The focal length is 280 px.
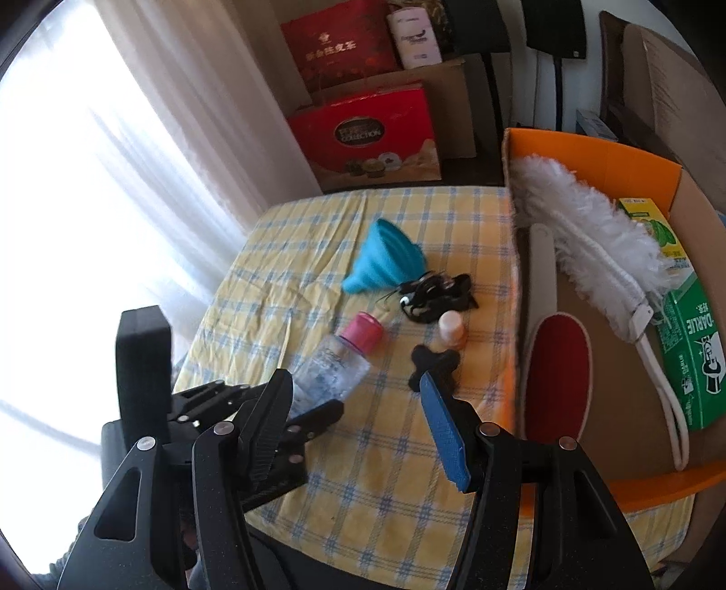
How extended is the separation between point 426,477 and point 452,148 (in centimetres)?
70.5

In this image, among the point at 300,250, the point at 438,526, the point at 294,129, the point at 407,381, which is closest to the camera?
the point at 438,526

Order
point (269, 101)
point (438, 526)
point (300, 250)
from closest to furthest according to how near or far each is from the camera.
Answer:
point (438, 526) < point (300, 250) < point (269, 101)

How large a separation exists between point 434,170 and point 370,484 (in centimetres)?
62.5

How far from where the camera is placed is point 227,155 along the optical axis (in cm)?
38.2

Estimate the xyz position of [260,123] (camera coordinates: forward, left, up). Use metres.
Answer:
(0.426, 0.179, 0.337)

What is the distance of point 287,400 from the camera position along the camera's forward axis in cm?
9.8

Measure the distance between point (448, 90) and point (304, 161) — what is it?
0.371 meters

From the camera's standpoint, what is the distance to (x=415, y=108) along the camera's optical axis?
458 millimetres

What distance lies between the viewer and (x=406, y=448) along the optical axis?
181 millimetres

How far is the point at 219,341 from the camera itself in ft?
1.002

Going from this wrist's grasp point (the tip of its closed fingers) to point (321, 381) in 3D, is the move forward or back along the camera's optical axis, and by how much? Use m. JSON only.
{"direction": "forward", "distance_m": 0.064}

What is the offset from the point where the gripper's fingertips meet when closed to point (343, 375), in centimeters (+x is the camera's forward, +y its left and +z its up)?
(6.3, 1.0, -1.5)

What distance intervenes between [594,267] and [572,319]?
61 mm

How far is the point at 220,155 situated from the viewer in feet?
1.164

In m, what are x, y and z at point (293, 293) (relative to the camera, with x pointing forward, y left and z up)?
(0.300, 0.067, 0.009)

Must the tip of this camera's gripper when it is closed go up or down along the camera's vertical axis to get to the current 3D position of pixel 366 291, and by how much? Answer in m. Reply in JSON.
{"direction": "up", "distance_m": 0.046}

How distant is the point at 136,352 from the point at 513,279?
0.180 meters

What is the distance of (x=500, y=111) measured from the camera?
0.604 meters

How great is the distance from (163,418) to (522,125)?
3.681ft

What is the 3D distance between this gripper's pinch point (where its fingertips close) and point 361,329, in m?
0.074

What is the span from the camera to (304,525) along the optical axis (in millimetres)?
164

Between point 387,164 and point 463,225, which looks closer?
point 463,225

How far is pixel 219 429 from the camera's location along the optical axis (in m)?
0.071

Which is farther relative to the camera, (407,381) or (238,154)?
(238,154)

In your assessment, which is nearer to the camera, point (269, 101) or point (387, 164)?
point (269, 101)

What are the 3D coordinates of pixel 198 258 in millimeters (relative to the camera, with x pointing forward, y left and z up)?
(479, 307, 86)
